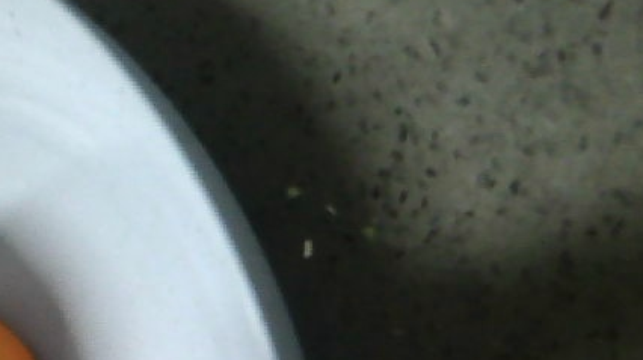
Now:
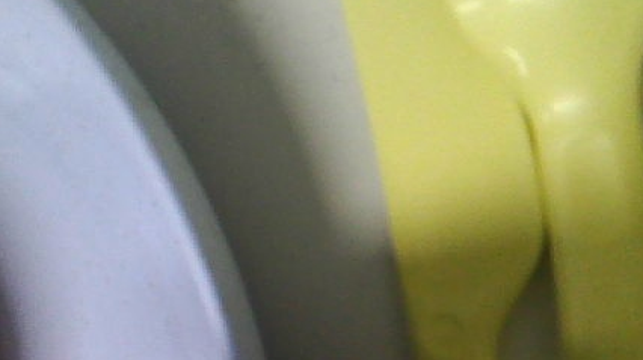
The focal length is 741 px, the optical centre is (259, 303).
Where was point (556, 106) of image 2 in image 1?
out of view
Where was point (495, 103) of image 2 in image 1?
out of view
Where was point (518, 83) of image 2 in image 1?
out of view
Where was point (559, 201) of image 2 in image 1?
out of view
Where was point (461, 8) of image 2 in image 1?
out of view
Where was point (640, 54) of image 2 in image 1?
out of view
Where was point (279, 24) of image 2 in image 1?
out of view
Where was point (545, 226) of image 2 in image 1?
out of view
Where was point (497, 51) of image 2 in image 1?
out of view
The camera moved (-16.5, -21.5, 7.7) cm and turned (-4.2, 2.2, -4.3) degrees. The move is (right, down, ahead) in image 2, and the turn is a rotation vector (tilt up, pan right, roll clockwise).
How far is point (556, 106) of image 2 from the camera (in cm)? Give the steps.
In image 1: out of view, so can't triangulate
Depth: about 9.1 cm
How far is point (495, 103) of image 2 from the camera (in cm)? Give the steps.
In image 1: out of view, so can't triangulate
Depth: about 9.5 cm
